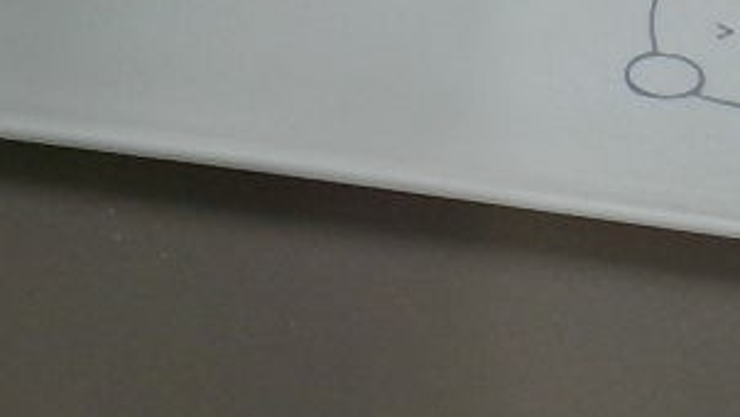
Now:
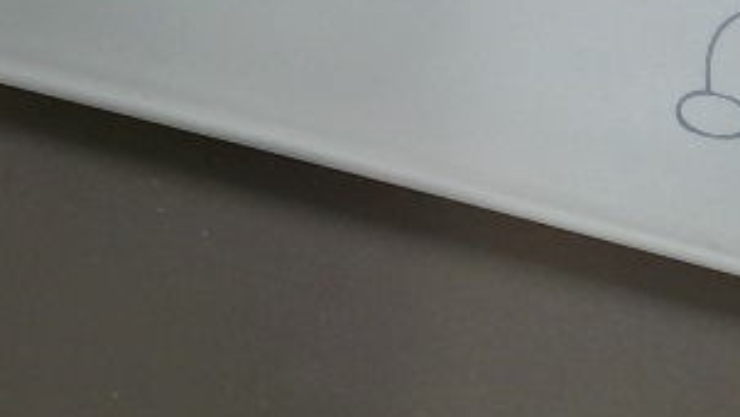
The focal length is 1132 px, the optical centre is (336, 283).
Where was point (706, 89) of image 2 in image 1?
[653, 51]
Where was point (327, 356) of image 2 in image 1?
[301, 365]
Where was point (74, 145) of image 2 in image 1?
[26, 184]
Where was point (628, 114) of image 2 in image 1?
[577, 85]
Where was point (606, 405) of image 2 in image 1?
[589, 381]
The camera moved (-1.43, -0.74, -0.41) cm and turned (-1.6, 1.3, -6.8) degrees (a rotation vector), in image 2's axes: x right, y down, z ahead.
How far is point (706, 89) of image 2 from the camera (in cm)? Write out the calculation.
In image 1: (653, 51)
Lens distortion: small
Corrected for the turn = (653, 51) rotated by (1.6, -1.3, 6.8) degrees = (654, 57)
Parallax in x = 654 - 706 = -52 px
Pixels from centre = 654 - 336 = 318 px
Depth = (focal length * move right - pixels from centre * move ahead) / parallax = (1132 * (-1.43) - 318 * (-0.41)) / (-52) = (-1618.76 - (-130.38)) / (-52) = -1488.38 / (-52) = 28.6 cm
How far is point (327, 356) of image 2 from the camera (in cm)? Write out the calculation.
In image 1: (301, 365)
Lens distortion: small
Corrected for the turn = (301, 365) rotated by (1.6, -1.3, 6.8) degrees = (268, 327)
Parallax in x = 268 - 327 = -59 px
Pixels from centre = 268 - 336 = -68 px
Depth = (focal length * move right - pixels from centre * move ahead) / parallax = (1132 * (-1.43) - (-68) * (-0.41)) / (-59) = (-1618.76 - 27.88) / (-59) = -1646.64 / (-59) = 27.9 cm
